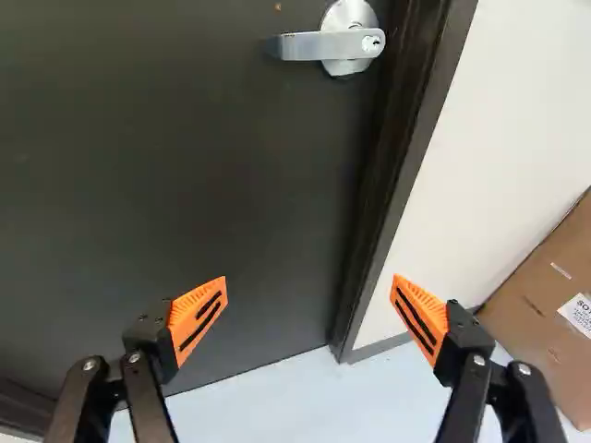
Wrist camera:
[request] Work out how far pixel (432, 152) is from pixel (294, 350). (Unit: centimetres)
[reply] approx 83.5 cm
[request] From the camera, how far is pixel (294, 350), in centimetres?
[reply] Around 87.6 cm.
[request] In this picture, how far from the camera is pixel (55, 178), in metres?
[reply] About 0.300 m.
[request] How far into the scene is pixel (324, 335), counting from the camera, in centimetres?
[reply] Maybe 86.5 cm.
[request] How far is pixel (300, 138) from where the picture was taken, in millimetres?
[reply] Somewhere near 362 mm.
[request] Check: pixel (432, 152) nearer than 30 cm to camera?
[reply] nope
